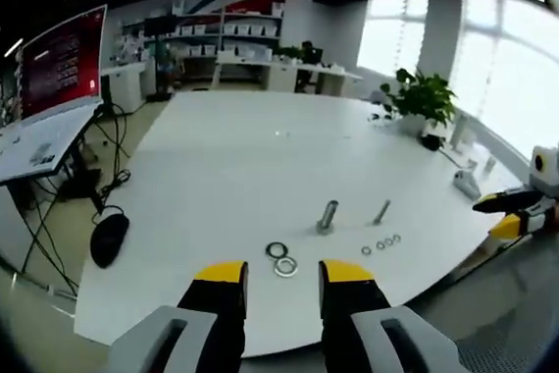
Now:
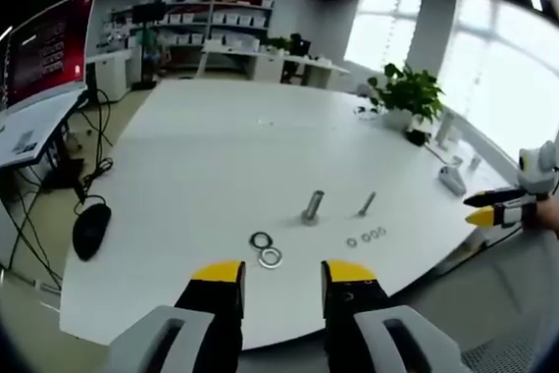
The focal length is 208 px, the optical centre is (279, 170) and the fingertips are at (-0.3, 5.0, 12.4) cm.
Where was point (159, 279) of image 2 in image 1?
[173, 284]
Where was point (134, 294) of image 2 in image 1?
[150, 300]
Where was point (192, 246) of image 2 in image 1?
[208, 255]
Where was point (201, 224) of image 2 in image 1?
[217, 234]
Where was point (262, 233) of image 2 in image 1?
[278, 243]
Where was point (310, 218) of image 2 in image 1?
[325, 227]
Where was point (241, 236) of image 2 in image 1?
[257, 246]
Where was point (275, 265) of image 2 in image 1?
[290, 273]
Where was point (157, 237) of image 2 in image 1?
[174, 245]
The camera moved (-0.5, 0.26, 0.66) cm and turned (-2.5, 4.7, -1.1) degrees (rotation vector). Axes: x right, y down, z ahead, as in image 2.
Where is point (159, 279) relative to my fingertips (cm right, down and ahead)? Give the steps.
In image 1: (173, 284)
Lens distortion: too large to triangulate
Depth ~ 22.3 cm
Right of the camera ~ -16.6 cm
Down from the camera ~ 15.0 cm
Offset = (right, down, depth) - fingertips = (-16.6, 15.0, 22.3) - (-0.3, 5.0, 12.4) = (-16.3, 10.0, 9.9) cm
Would the fingertips close on that exact spot? no
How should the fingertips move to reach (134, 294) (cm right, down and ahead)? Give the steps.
In image 1: (150, 300)
Lens distortion: too large to triangulate
Depth ~ 19.1 cm
Right of the camera ~ -19.6 cm
Down from the camera ~ 16.8 cm
Offset = (right, down, depth) - fingertips = (-19.6, 16.8, 19.1) - (-0.3, 5.0, 12.4) = (-19.3, 11.8, 6.7) cm
Would the fingertips close on that exact spot? no
